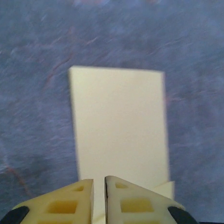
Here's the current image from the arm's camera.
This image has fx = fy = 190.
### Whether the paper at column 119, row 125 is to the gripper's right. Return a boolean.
True

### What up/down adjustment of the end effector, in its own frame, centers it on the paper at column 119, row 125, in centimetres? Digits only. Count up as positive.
0.1

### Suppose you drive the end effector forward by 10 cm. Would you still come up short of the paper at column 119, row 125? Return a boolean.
False

